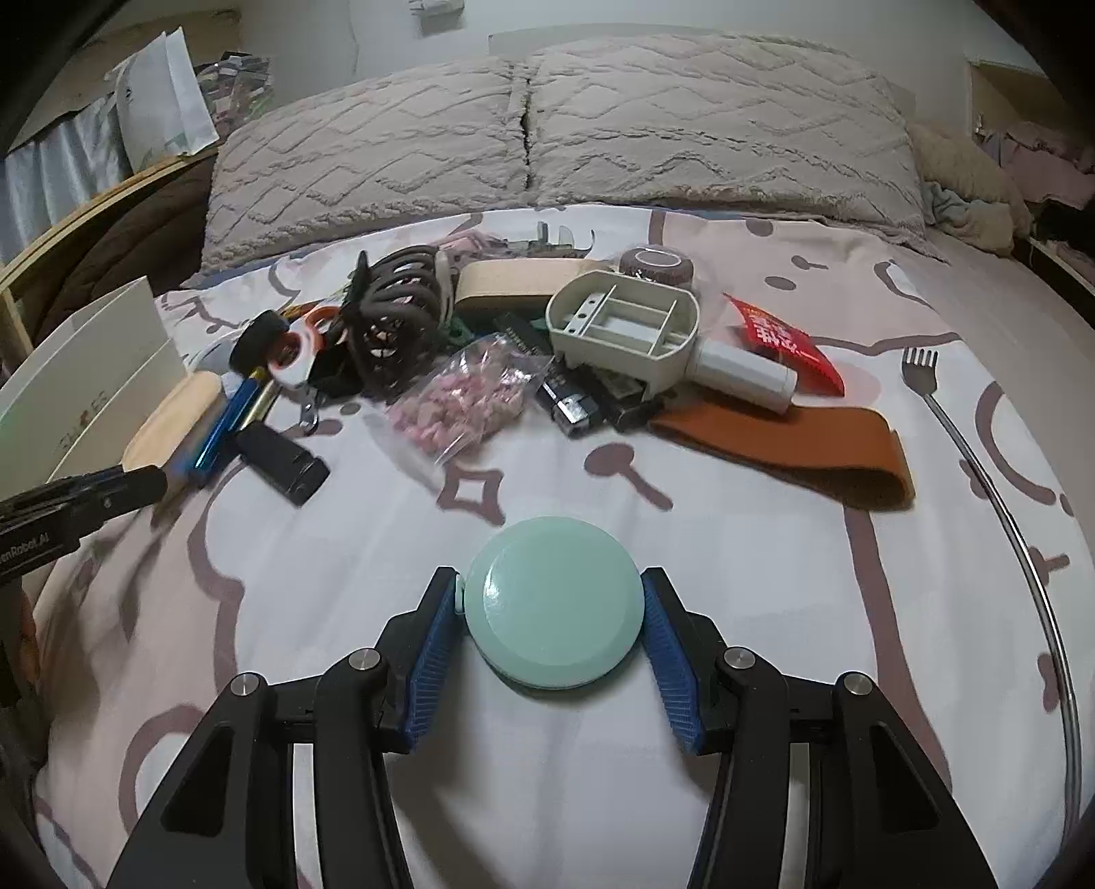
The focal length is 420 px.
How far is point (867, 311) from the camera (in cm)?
21.4
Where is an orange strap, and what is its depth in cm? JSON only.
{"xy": [801, 445], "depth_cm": 13.9}
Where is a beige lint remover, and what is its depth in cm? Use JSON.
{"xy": [644, 329], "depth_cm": 16.5}
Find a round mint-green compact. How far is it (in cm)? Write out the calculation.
Position in the image: (555, 609)
Endpoints: (476, 644), (633, 561)
Size in pixels = √((633 - 476)² + (644 - 561)²) = 178 px
True size ≈ 4.7 cm
Distance from the camera = focal length · true size / size in pixels = 420 · 4.7 / 178 = 11.1 cm
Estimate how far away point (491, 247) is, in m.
0.256
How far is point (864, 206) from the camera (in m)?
0.394
